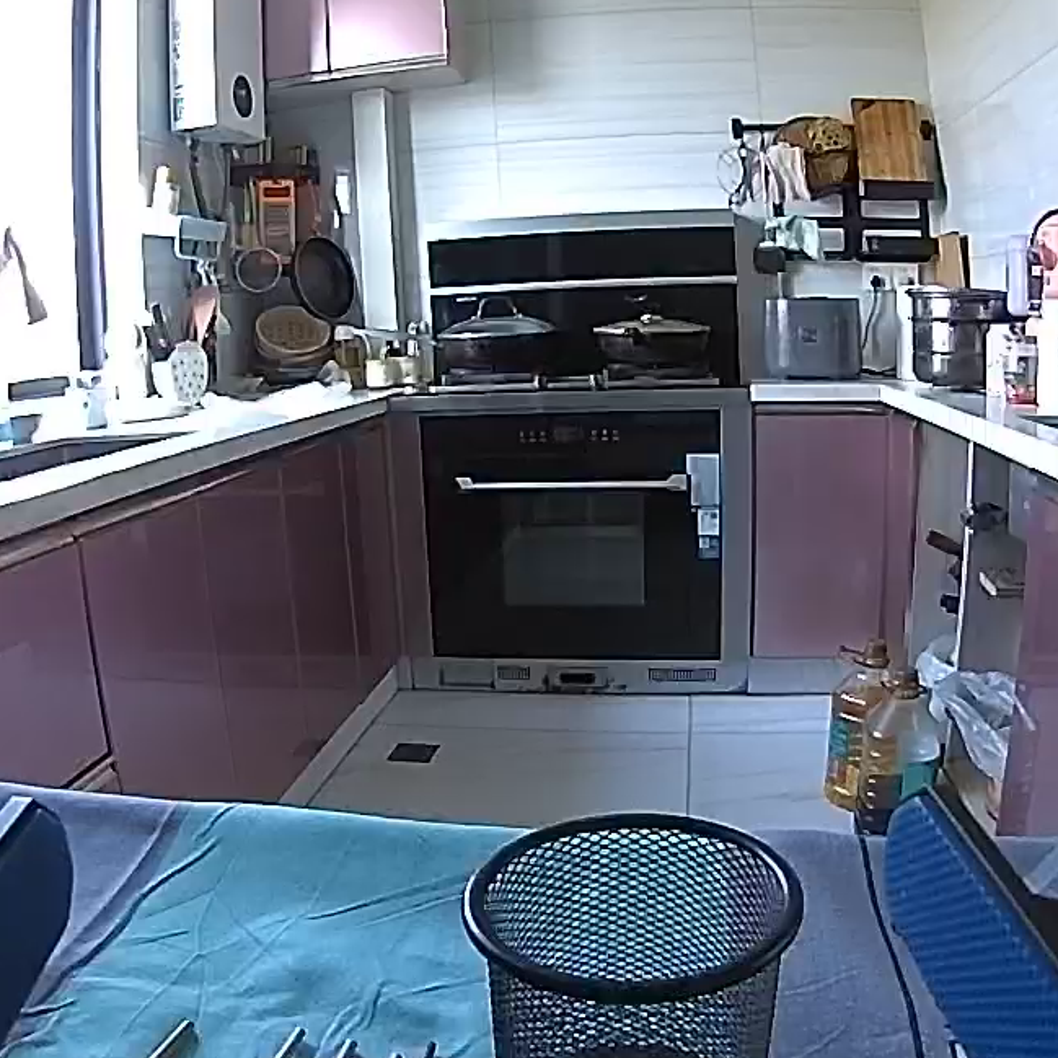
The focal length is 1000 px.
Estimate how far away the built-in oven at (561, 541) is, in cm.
253.4
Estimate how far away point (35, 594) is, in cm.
112.2
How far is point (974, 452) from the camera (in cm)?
160.3
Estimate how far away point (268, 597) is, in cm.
185.3
